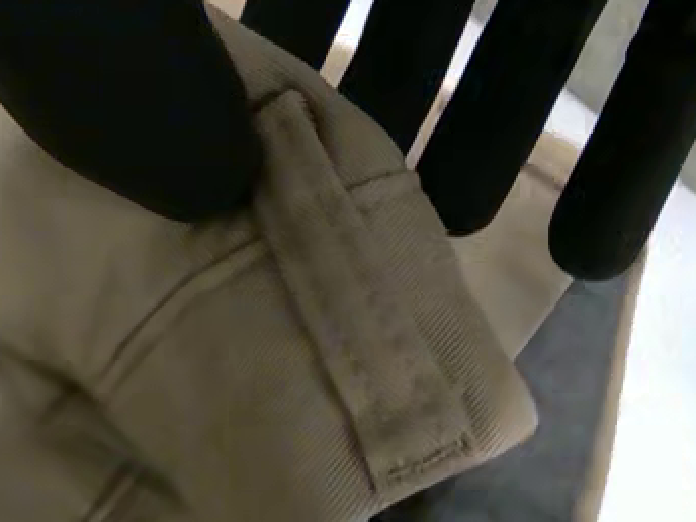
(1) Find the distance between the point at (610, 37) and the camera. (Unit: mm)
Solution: 593 mm
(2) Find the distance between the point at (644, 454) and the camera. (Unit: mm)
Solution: 265 mm
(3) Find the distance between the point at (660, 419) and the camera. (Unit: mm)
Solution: 289 mm
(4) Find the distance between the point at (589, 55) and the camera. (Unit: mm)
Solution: 603 mm
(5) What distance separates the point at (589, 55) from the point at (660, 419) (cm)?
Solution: 38.7 cm
